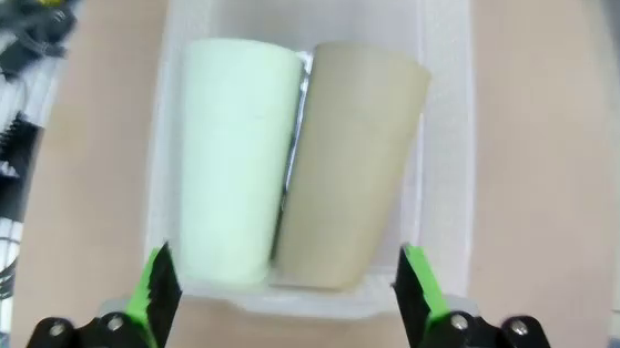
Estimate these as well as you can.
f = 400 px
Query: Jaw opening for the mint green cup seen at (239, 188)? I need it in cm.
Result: Best guess: 7.2 cm.
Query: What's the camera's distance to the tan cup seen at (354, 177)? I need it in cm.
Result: I'd estimate 23.8 cm.
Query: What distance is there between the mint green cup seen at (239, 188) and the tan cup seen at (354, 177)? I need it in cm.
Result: Just about 7.0 cm.
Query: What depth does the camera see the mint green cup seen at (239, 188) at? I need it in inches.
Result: Roughly 9.6 in.
